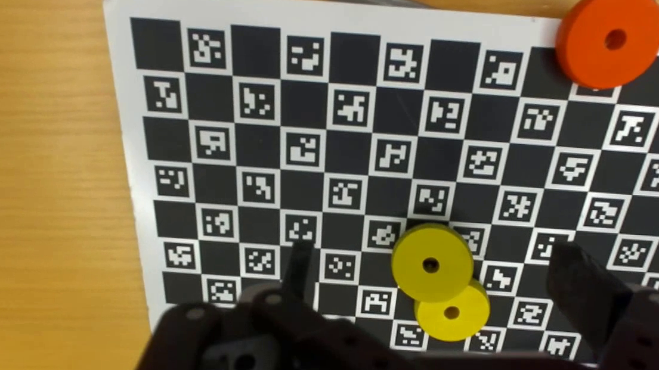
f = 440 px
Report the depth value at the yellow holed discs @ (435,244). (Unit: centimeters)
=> I'd say 19.5 centimeters.
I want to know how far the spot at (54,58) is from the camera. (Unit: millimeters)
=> I'd say 207 millimeters.
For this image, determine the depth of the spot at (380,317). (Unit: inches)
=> About 9.0 inches.
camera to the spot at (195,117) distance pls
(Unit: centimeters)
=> 19.3 centimeters, roughly.
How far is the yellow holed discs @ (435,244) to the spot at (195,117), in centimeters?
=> Around 11.9 centimeters, point to point.
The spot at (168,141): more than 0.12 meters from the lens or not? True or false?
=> True.
